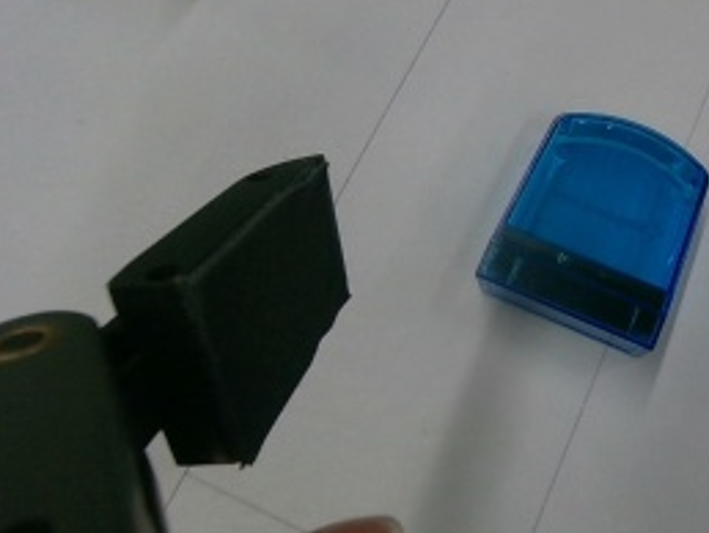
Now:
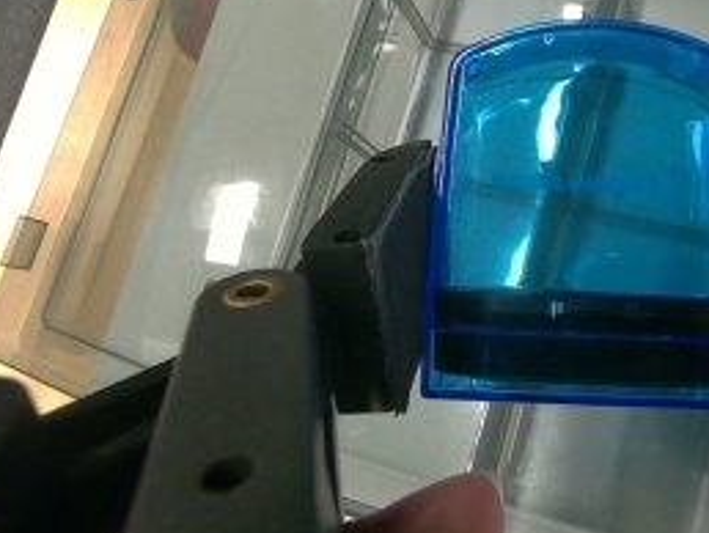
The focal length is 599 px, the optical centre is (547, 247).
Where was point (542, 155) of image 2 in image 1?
out of view
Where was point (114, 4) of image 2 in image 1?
out of view
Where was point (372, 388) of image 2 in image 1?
on the gripper
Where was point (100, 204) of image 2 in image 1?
out of view
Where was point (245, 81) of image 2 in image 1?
out of view
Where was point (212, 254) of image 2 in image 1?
out of view
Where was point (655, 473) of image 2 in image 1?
out of view
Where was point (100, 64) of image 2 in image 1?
out of view
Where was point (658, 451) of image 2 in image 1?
out of view
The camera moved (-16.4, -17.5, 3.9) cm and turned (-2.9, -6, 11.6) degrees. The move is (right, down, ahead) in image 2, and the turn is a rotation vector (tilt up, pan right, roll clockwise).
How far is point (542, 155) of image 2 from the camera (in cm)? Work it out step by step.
In image 1: out of view, so can't triangulate
Depth by eye ≈ 9.7 cm
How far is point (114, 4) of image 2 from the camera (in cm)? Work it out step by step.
In image 1: out of view, so can't triangulate
Depth by eye ≈ 24.9 cm
